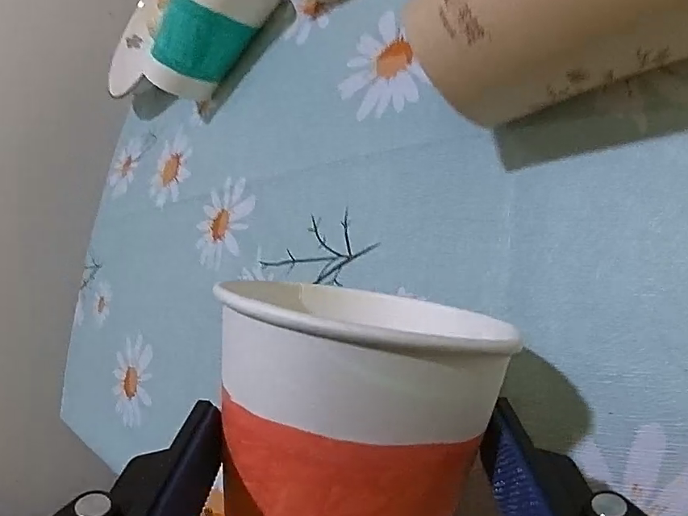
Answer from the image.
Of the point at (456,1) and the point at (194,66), the point at (456,1) is higher.
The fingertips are 1.6 inches off the table.
